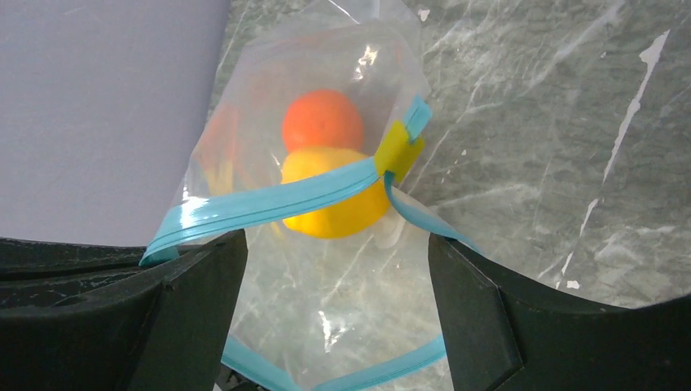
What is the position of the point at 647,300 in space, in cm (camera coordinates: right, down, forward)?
(19.2, 6.9, 22.7)

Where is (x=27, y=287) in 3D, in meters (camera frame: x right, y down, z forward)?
(-0.088, 0.025, 0.095)

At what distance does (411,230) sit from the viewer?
1.077 ft

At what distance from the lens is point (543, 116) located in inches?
10.40

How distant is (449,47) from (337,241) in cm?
21.8

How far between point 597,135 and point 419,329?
0.697 feet

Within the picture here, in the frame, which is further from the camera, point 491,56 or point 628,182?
point 491,56

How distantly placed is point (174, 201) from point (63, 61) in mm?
233

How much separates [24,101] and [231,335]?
0.375m

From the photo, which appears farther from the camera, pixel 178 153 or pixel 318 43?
pixel 178 153

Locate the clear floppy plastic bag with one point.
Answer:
[310, 327]

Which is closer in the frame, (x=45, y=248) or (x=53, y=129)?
(x=45, y=248)

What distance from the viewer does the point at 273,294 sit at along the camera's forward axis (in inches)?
17.39

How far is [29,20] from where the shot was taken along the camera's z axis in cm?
37.5

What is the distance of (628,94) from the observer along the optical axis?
23.4cm

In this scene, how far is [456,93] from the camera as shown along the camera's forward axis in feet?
1.001

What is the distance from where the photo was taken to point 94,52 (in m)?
0.425

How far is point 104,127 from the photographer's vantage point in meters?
0.460
